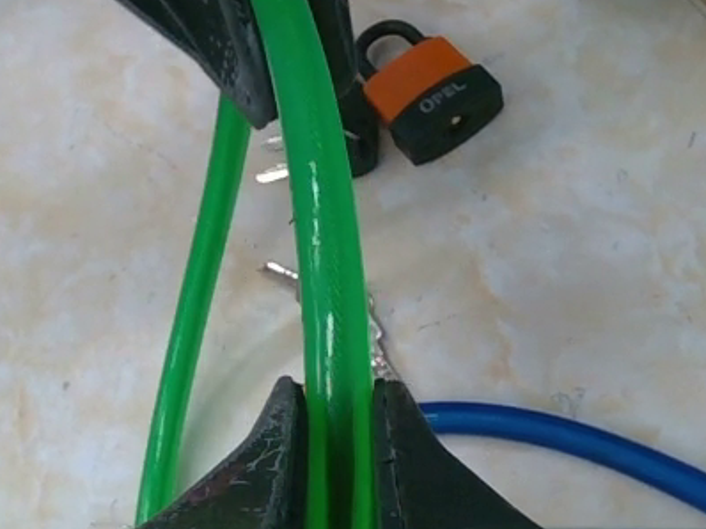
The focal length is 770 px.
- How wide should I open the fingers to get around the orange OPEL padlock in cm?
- 4.2 cm
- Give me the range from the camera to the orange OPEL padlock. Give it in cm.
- 30.7 cm
